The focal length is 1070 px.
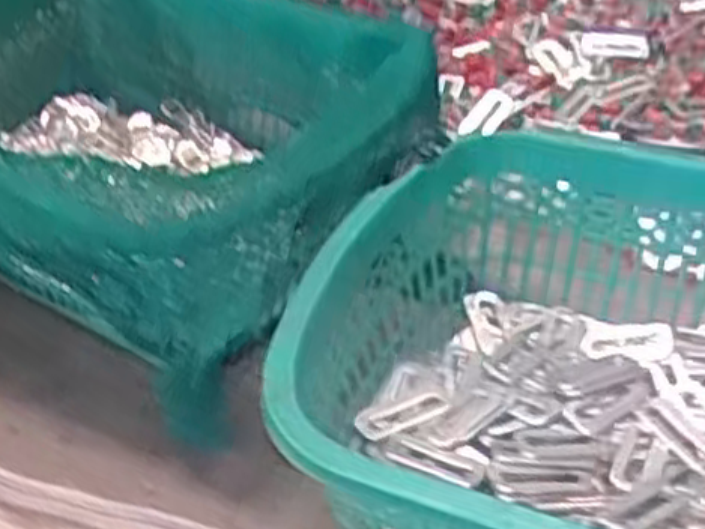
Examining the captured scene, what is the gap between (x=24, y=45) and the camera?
970 mm

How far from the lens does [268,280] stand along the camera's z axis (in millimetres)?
707

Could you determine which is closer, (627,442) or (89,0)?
(627,442)

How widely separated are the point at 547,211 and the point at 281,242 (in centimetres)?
20.5

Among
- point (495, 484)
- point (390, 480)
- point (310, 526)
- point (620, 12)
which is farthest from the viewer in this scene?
point (620, 12)

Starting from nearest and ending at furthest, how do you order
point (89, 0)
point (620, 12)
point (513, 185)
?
point (513, 185)
point (89, 0)
point (620, 12)

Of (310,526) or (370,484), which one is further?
(310,526)

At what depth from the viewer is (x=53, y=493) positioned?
0.660 metres

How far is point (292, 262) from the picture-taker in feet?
2.362

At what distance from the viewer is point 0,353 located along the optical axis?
2.631 ft

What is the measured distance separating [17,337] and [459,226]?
1.135 feet

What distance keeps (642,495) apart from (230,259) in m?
0.284

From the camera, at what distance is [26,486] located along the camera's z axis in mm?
663

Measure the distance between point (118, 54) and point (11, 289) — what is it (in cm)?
25.1

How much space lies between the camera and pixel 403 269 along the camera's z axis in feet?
2.304

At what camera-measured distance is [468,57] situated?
108.3cm

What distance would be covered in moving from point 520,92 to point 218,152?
29.6 cm

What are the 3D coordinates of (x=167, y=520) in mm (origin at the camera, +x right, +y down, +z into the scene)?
(-115, 160, 651)

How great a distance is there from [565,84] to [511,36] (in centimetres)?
8.2

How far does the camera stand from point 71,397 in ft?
2.509

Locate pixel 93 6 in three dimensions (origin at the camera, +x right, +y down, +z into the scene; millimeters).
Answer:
(-223, -222, 913)

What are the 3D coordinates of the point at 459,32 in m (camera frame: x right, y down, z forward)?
(0.112, -0.245, 1.158)

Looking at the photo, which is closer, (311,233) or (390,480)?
(390,480)
